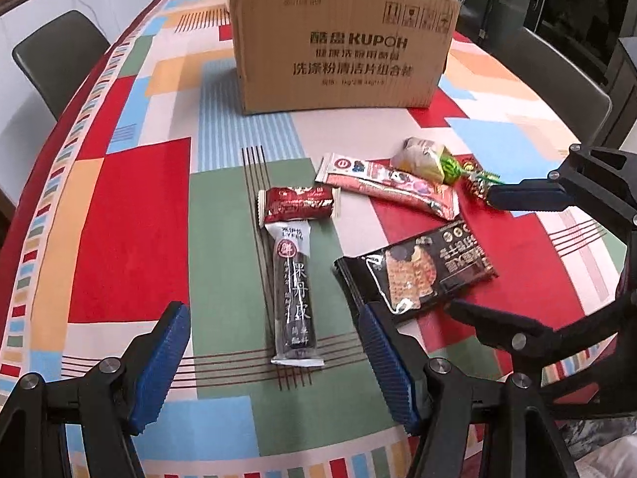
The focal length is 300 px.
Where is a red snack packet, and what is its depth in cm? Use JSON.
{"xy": [279, 203], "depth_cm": 21.5}
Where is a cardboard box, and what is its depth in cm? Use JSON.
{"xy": [320, 35], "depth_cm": 23.3}
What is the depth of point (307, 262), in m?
0.20
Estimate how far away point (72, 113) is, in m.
0.34
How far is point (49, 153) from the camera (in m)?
0.29
